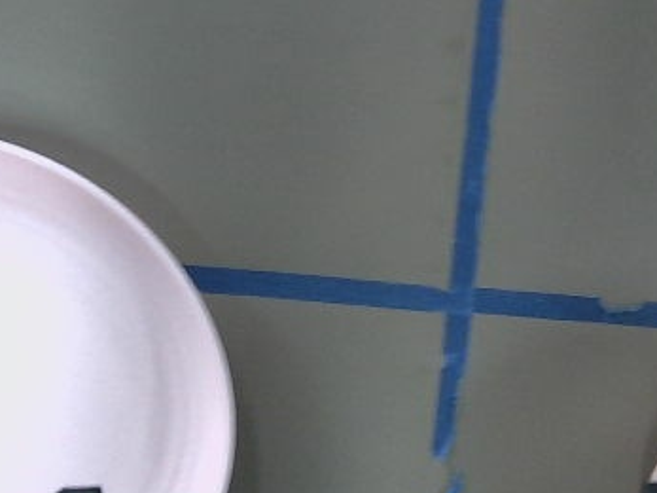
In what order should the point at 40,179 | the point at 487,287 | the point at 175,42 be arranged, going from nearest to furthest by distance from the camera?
the point at 40,179, the point at 175,42, the point at 487,287

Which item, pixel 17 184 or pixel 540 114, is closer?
pixel 17 184

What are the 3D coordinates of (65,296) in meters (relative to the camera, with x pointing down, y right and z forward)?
(0.018, -0.094, 0.315)

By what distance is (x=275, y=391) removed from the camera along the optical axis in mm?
333

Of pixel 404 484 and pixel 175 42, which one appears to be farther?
pixel 404 484

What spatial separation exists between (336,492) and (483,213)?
12.1 centimetres

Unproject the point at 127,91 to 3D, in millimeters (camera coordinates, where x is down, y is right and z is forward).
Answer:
(-54, -71, 315)

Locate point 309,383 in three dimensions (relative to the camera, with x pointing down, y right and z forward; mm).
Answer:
(52, -7, 334)

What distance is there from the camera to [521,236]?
33.4 centimetres

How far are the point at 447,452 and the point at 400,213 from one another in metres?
0.10

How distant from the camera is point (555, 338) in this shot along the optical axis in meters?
0.34

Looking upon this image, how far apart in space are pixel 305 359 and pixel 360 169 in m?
0.07

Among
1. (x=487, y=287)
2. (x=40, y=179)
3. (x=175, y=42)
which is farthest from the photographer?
(x=487, y=287)

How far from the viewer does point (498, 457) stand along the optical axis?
34.5cm

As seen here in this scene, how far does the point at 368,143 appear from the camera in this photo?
32.5 centimetres

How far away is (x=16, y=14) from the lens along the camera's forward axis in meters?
0.31

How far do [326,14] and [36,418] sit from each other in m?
0.18

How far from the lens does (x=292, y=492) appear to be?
339 millimetres

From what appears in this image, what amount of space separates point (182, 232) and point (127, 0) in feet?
0.27

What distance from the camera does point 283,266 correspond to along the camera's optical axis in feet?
1.07

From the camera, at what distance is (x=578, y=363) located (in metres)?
0.34

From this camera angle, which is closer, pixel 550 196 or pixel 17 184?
pixel 17 184

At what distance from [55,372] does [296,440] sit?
0.09m
